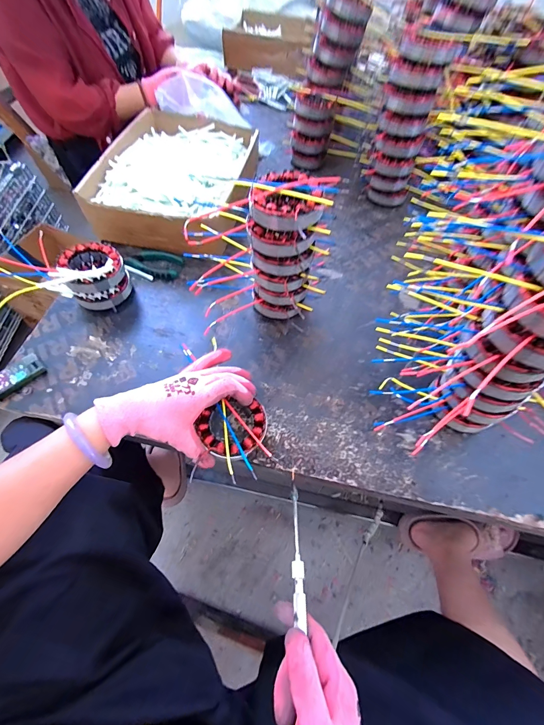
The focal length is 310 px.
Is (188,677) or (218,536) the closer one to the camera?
(188,677)

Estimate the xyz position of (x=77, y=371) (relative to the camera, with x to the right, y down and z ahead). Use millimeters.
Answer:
(-275, 13, 438)

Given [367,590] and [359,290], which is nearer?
[359,290]

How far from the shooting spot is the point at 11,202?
97.8 centimetres

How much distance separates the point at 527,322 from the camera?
267 millimetres

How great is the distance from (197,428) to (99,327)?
9.55 inches

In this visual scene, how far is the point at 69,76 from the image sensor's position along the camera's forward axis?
70.0 cm

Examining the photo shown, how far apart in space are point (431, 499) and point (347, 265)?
406 millimetres

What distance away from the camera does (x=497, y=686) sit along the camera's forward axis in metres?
0.372

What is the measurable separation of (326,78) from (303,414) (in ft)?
2.328

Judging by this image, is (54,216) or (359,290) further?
(54,216)

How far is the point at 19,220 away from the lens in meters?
1.017

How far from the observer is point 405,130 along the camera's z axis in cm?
56.4

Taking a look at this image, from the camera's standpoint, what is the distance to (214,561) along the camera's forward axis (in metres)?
0.804

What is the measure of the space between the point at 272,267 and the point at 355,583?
81.5cm

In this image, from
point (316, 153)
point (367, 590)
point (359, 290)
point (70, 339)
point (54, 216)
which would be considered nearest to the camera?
point (70, 339)

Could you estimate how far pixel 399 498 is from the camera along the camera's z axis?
0.381 meters

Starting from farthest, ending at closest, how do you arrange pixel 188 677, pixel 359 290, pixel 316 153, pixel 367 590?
pixel 367 590
pixel 316 153
pixel 359 290
pixel 188 677

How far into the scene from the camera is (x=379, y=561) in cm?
81.1

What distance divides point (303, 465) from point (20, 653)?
1.080ft

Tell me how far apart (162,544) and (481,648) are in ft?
2.312

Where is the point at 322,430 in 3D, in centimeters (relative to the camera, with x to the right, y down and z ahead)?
(6.9, 9.2, 41.8)

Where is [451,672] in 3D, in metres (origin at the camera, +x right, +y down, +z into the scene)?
(0.233, 0.402, 0.401)
